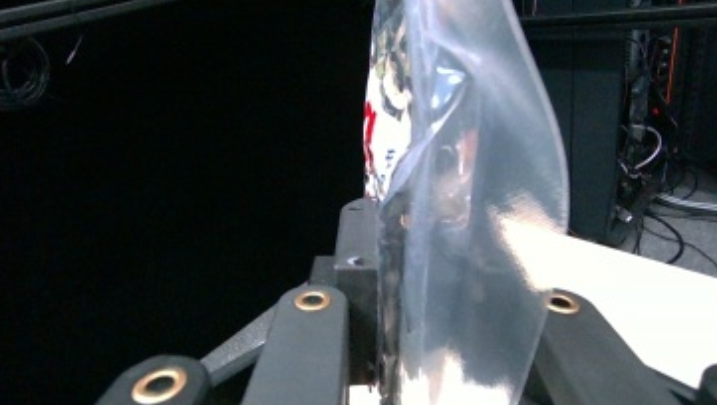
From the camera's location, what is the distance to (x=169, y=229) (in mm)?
697

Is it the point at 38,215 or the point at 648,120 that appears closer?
the point at 38,215

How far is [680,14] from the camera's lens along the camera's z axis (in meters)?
0.916

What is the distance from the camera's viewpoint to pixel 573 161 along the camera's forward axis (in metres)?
1.271

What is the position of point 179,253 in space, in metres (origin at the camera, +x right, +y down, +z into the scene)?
(-0.291, 0.083, 0.710)

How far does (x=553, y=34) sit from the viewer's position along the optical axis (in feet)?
3.690

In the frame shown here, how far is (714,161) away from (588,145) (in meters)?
0.574

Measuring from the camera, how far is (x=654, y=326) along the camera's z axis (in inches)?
13.69

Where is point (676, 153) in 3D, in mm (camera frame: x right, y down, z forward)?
(1150, -176, 1526)

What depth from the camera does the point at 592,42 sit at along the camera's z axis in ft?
3.632

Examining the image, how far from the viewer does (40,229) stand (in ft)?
1.940

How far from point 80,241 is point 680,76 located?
180.9 centimetres

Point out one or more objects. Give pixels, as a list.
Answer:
- plastic film (463, 261)

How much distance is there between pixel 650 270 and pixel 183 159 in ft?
2.117

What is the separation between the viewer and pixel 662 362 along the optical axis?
1.052ft

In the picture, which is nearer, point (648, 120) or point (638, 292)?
point (638, 292)

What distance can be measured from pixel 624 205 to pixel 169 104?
4.611 ft

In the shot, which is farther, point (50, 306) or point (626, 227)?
point (626, 227)
